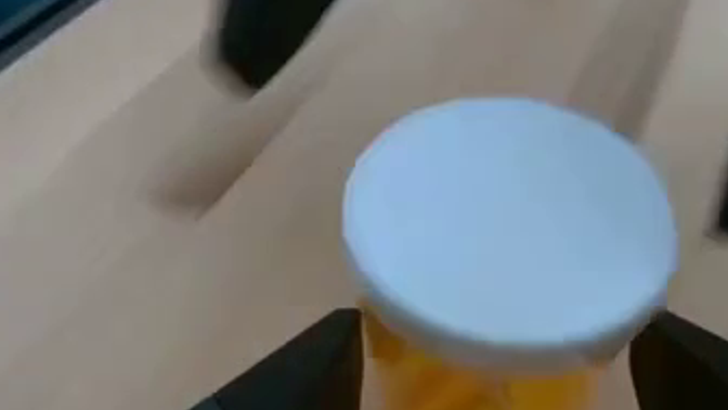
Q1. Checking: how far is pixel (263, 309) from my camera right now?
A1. Maybe 160 millimeters.

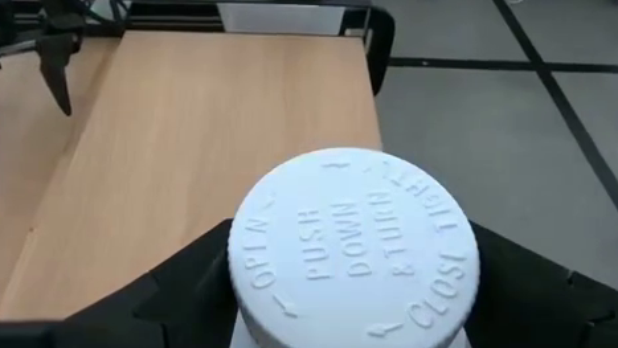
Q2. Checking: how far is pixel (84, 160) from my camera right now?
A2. Maybe 260 millimeters.

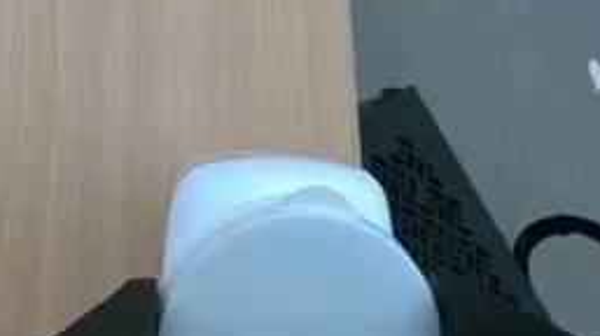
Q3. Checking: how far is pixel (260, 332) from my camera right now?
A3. Maybe 99 millimeters.

